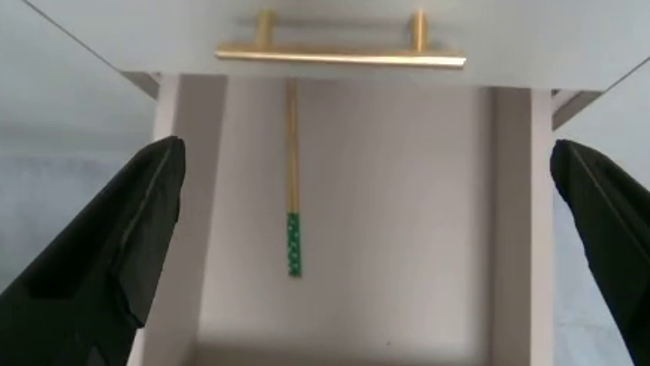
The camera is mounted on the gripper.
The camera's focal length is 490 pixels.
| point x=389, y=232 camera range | 0.549 metres. |
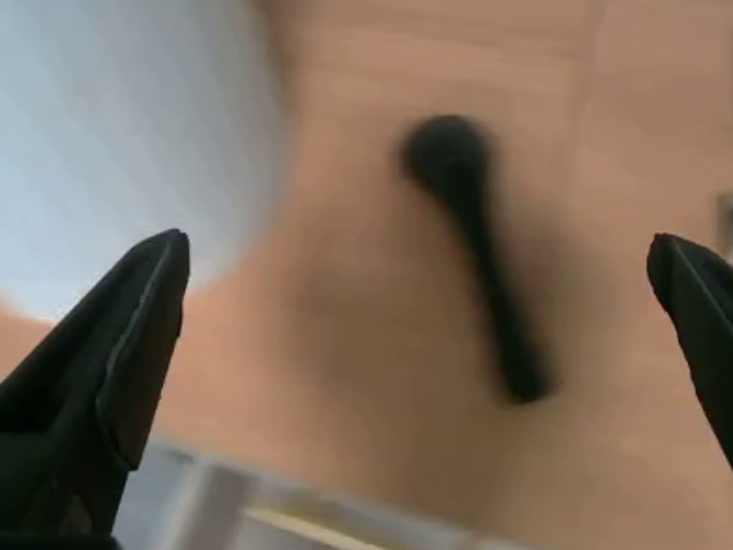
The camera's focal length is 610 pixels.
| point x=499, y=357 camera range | 0.240 metres. |
